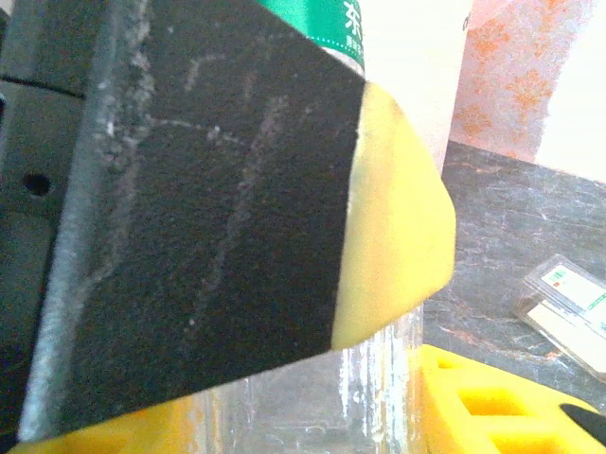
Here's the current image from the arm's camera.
point (290,429) distance from viewpoint (cm) = 7
front-most of the glassy wall at pixel (379,377), the green label at pixel (327,19) = glassy wall
depth at point (396,390) (cm) = 7
distance from the green label at pixel (327,19) to the glassy wall at pixel (379,377) (cm) = 9
range to point (395,43) (cm) = 30
farther object (point (390,81) | point (475,68)) = point (475,68)
point (461,107) distance from lens (cm) = 58
camera range to point (401,71) (cm) = 32
